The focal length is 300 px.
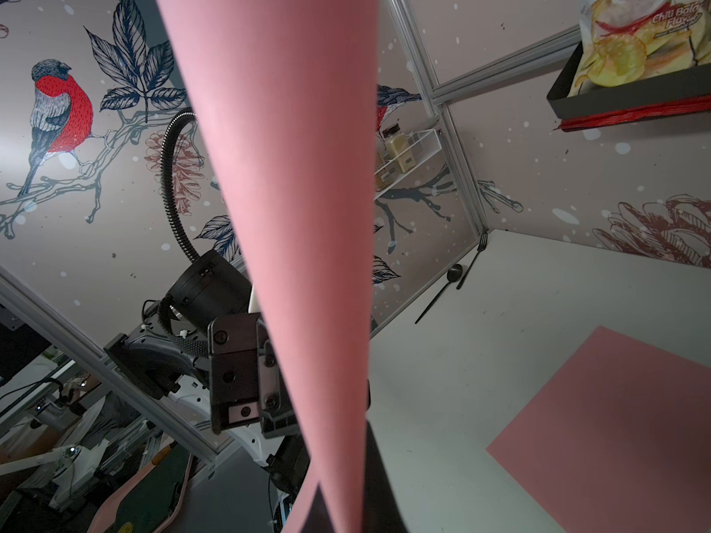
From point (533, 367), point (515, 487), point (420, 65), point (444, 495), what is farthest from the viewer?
point (420, 65)

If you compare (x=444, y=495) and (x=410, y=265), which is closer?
(x=444, y=495)

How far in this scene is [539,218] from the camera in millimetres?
814

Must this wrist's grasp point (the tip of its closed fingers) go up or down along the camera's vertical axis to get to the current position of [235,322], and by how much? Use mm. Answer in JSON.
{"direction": "up", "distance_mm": 19}

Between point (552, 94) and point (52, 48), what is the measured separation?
86.6 centimetres

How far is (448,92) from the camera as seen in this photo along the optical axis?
2.495 feet

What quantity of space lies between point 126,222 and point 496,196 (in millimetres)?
956

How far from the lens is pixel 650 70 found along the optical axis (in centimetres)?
34.8

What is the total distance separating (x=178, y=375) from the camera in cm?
44.7

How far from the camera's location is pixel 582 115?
16.71 inches

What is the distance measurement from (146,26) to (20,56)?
217mm

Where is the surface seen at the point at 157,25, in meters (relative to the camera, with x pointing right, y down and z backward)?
(-0.398, -0.449, -0.585)

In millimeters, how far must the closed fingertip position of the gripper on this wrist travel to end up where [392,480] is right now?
535

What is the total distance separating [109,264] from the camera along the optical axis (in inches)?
25.25

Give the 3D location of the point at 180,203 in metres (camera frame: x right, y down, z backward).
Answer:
(-0.399, -0.134, -0.671)

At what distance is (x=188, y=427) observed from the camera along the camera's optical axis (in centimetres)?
75.8

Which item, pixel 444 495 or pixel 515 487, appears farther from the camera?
pixel 444 495

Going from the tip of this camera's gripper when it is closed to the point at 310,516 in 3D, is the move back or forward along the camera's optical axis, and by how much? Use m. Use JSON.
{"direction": "back", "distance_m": 0.031}

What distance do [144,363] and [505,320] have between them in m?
0.674

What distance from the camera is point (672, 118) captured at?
1.619 ft

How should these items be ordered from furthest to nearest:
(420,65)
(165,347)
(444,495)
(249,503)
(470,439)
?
(420,65)
(249,503)
(470,439)
(444,495)
(165,347)

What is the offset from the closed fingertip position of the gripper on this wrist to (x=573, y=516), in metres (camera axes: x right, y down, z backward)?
(0.277, 0.247, -0.293)

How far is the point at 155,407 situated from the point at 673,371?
0.991 metres

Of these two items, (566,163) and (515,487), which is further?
(566,163)

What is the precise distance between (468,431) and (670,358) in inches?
12.52

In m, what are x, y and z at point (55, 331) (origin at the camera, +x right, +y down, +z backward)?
(-0.617, 0.124, -0.605)

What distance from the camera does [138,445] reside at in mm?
1097
